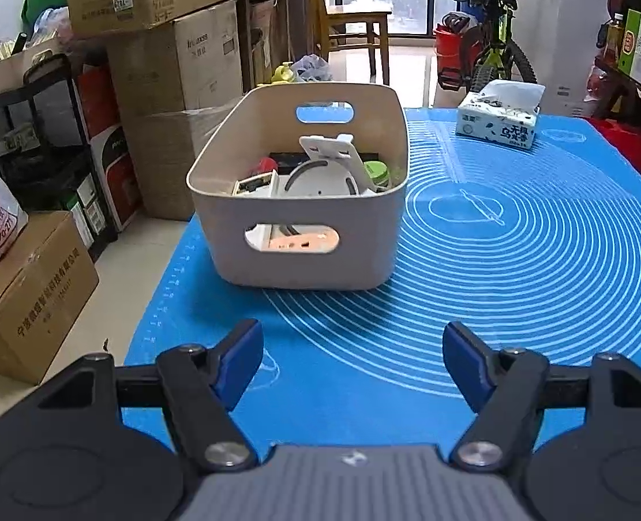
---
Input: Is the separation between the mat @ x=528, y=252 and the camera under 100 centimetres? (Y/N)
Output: Y.
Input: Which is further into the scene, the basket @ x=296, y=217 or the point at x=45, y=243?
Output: That's the point at x=45, y=243.
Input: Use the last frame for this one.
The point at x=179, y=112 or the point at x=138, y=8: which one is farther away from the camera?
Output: That's the point at x=179, y=112.
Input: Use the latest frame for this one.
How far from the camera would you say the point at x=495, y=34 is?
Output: Depth: 104.1 centimetres.
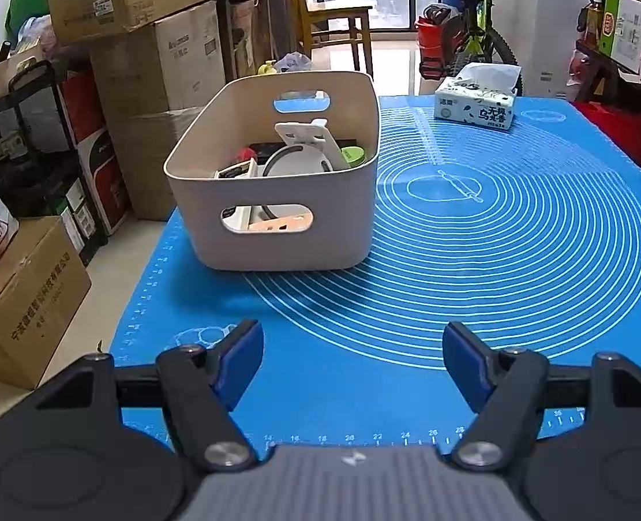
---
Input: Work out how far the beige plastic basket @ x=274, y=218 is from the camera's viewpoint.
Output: Looks like 49.2 centimetres.
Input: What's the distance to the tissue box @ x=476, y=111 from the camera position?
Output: About 65.2 centimetres from the camera.
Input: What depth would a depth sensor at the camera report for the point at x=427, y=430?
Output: Around 29.2 centimetres.
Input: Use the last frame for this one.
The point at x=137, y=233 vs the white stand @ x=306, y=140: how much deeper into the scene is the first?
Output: Around 85.2 centimetres, I think.
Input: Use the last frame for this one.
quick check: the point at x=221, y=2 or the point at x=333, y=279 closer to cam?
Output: The closer one is the point at x=333, y=279.
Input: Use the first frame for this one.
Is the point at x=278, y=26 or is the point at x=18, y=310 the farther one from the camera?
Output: The point at x=278, y=26 is more distant.
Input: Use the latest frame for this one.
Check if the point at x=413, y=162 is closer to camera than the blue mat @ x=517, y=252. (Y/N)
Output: N.
